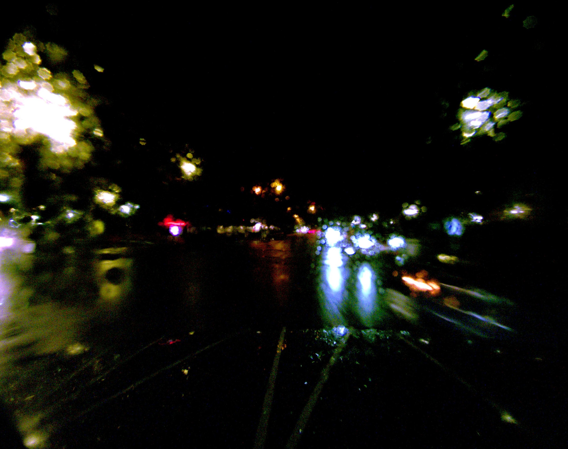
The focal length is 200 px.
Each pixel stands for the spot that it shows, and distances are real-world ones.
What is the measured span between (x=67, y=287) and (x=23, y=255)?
47.6ft

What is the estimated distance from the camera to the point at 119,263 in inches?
392

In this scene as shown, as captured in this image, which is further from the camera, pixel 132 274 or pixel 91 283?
pixel 132 274

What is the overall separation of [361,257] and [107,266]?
12.0 metres

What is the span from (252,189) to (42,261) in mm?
42216

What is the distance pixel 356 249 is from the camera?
9947 millimetres

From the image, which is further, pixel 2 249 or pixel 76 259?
pixel 2 249

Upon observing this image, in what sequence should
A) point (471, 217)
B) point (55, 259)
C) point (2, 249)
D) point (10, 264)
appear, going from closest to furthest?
point (10, 264) → point (55, 259) → point (2, 249) → point (471, 217)

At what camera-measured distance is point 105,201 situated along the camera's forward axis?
5109cm

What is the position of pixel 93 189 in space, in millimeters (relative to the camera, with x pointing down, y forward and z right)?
(-9564, 51512, -49381)

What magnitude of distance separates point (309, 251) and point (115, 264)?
1046 centimetres

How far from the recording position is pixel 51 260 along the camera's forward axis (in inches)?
452

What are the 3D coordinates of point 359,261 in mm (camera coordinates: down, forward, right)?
(1507, 8591, 3184)

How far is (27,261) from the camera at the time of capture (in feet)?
36.8

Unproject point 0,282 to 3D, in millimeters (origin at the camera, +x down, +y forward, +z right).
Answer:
(1925, 6890, -9841)

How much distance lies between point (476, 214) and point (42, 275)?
3476 inches

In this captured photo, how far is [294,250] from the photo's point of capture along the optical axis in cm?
1355

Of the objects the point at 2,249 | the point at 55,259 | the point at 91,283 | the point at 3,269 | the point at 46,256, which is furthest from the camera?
the point at 2,249

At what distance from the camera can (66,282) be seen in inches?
264

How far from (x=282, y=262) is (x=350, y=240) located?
13.7 feet

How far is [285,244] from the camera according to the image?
19.5m

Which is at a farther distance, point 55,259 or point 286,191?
point 286,191

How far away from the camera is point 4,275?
7941mm
